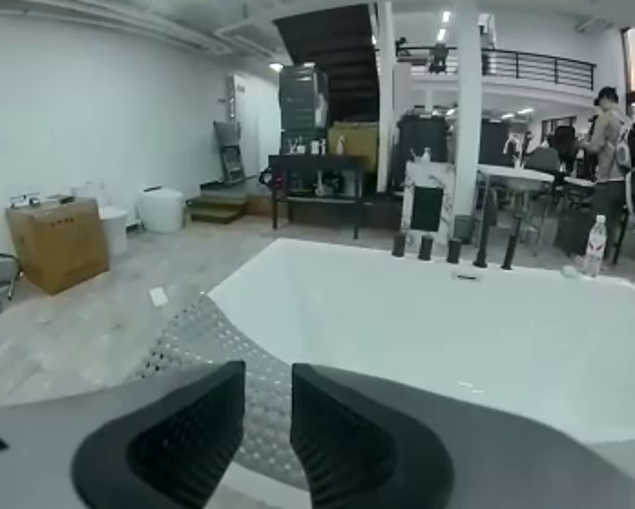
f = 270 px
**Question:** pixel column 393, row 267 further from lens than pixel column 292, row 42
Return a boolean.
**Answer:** False

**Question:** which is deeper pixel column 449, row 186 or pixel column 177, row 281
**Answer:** Pixel column 449, row 186.

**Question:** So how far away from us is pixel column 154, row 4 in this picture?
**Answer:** 2.11 m.

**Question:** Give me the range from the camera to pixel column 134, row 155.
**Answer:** 2.75 m.

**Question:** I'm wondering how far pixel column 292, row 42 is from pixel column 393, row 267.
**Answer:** 3.80 m.

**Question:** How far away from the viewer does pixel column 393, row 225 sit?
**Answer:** 3.18 m.

